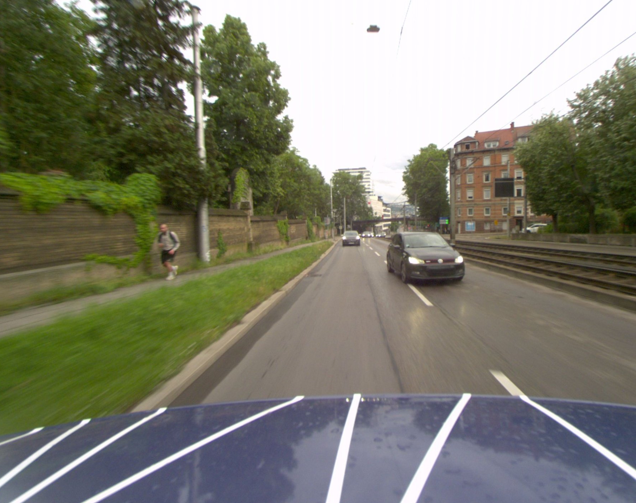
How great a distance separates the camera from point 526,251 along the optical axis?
53.2ft

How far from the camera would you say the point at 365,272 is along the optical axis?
11.9m

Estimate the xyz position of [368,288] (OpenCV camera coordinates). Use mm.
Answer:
(1474, 1033, 9096)

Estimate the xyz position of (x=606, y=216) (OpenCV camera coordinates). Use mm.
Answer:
(30683, -3592, 30585)

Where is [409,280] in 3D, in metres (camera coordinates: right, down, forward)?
(2.84, 0.89, 9.67)

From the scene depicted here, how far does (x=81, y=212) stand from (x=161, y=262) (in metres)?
2.38

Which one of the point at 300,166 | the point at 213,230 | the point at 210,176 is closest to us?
the point at 210,176

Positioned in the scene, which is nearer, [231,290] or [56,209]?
[231,290]

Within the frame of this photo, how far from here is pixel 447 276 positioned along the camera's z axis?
989 centimetres

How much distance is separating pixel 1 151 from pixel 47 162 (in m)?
12.0

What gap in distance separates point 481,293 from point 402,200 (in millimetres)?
53102

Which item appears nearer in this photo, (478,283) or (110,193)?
(478,283)

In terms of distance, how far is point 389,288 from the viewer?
865 centimetres

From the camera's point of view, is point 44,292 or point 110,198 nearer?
point 44,292

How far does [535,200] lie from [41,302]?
40.7 metres

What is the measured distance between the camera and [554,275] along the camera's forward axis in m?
8.49

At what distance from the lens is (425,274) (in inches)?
362

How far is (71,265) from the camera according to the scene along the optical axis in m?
8.61

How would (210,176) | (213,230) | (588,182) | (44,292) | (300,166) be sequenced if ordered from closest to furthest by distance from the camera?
(44,292) < (210,176) < (213,230) < (588,182) < (300,166)

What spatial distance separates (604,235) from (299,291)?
29.5 meters

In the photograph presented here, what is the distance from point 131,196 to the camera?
1046cm

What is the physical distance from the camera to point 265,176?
856 inches

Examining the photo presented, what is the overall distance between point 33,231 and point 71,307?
5.93 ft
